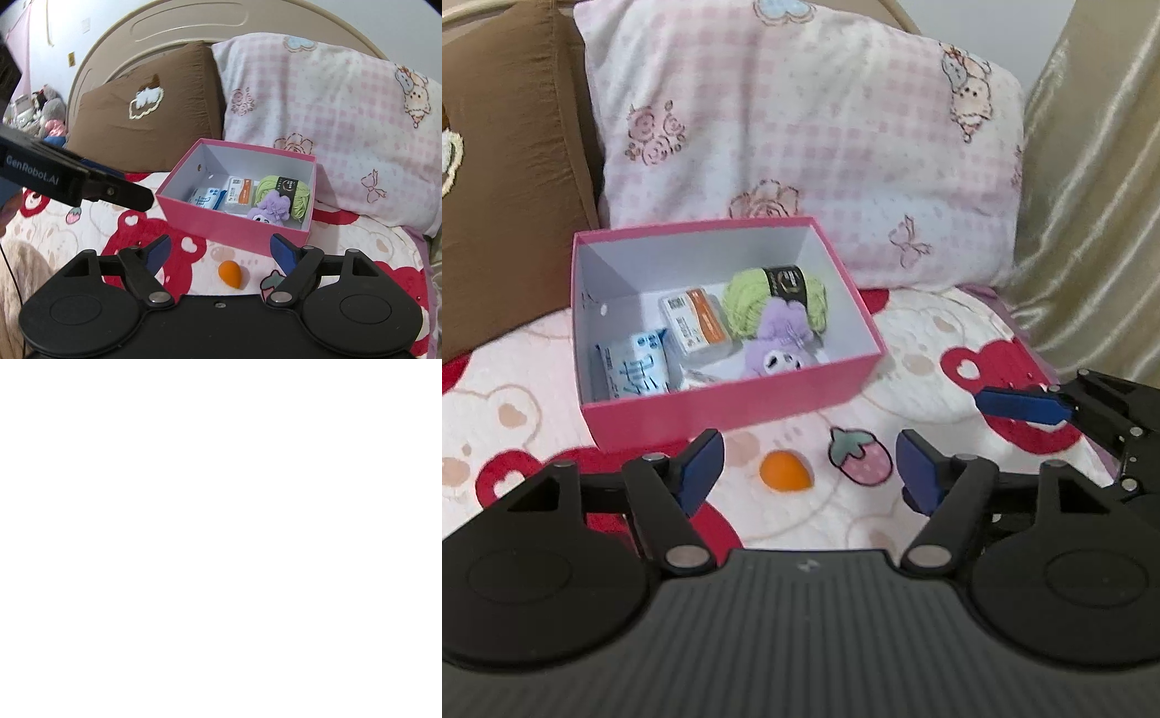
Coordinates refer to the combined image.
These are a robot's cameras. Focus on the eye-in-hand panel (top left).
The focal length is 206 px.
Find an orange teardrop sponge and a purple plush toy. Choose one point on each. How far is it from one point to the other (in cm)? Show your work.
Orange teardrop sponge: pixel (229, 273), depth ≈ 33.5 cm
Purple plush toy: pixel (269, 209), depth ≈ 38.5 cm
Offset in the image plane ≈ 13.3 cm
Depth offset = 38.5 - 33.5 = 5.0 cm
Distance = sqrt(offset in the image plane^2 + depth offset^2) = sqrt(13.3^2 + 5.0^2) = 14.2 cm
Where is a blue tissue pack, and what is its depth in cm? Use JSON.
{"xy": [205, 197], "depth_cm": 47.1}
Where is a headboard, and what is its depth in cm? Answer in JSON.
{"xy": [180, 29], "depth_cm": 46.9}
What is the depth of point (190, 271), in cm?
37.2
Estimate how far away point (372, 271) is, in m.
0.066
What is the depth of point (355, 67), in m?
0.310
